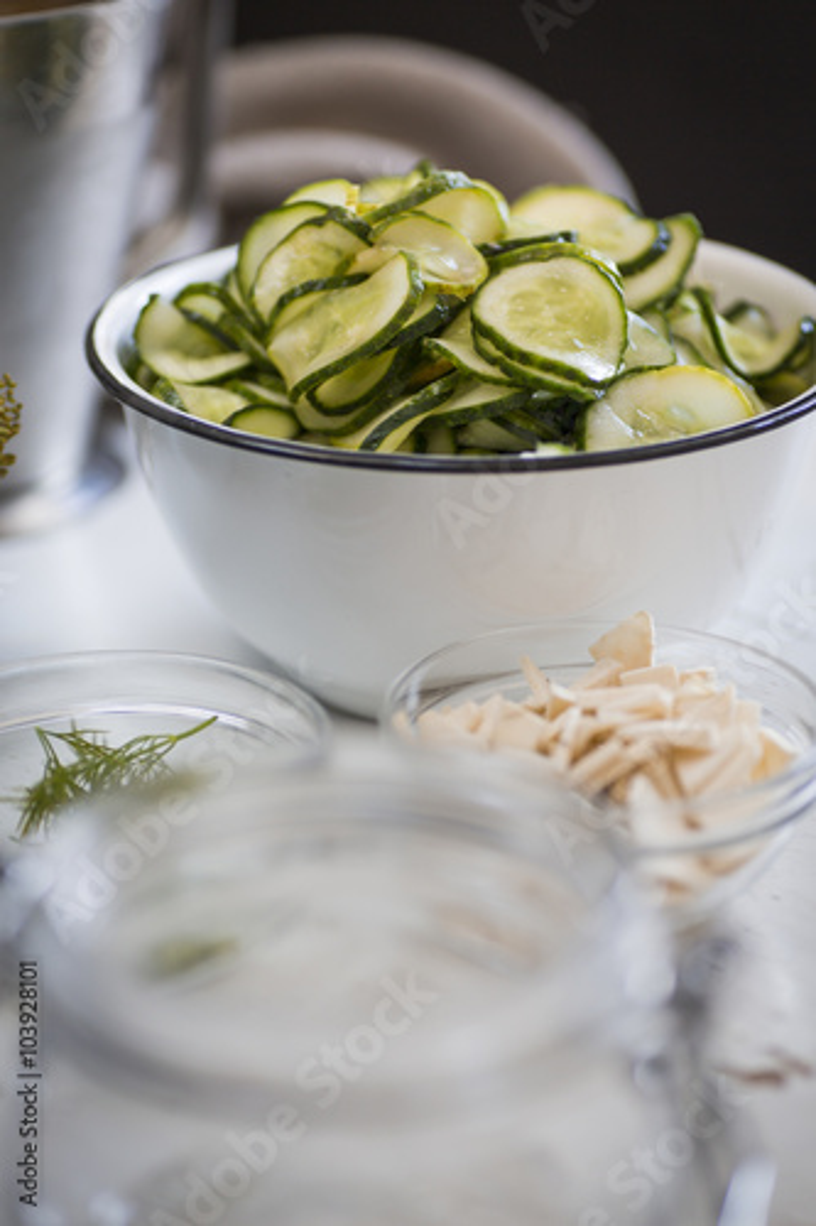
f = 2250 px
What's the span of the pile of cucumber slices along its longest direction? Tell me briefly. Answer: Estimated 19.1 centimetres.
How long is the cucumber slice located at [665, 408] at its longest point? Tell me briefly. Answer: Best guess, 4.5 centimetres.
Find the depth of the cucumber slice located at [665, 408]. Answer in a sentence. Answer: I'd say 62.0 centimetres.
